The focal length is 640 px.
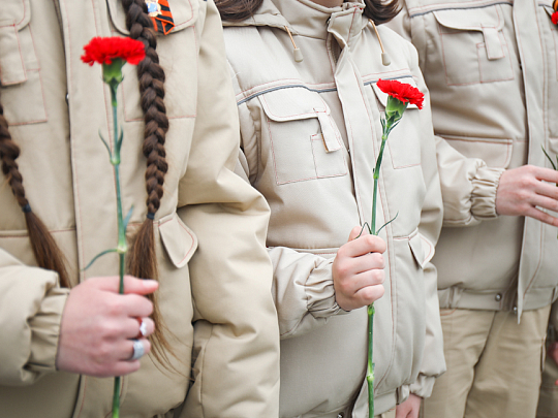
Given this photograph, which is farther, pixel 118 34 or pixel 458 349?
pixel 458 349

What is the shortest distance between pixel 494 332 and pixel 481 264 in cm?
32

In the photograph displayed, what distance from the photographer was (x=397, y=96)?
119 cm

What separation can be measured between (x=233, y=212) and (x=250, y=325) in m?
0.26

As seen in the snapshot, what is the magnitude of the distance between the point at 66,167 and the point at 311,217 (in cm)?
67

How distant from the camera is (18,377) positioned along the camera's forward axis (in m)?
1.06

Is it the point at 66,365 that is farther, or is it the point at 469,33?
the point at 469,33

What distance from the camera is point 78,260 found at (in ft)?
3.98

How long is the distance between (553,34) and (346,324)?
142 centimetres

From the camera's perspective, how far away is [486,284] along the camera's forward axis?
89.9 inches

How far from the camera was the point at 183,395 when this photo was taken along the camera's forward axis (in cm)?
141

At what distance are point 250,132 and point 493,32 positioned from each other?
1.11 m

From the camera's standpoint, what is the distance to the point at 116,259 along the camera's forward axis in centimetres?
127

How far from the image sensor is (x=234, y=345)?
140cm

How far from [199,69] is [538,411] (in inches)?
86.8

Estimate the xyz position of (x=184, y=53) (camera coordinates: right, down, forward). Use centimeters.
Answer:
(-20, -33, 134)

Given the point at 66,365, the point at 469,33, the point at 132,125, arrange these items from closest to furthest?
1. the point at 66,365
2. the point at 132,125
3. the point at 469,33

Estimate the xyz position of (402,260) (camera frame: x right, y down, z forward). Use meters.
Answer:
(0.35, 0.15, 1.79)

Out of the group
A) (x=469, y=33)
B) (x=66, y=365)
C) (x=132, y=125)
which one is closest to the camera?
(x=66, y=365)

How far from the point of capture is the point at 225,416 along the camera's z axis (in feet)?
4.56

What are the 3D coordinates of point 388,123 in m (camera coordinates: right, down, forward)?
(0.21, -0.17, 1.22)

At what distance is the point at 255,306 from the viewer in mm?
1415

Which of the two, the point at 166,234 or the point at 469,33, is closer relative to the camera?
the point at 166,234
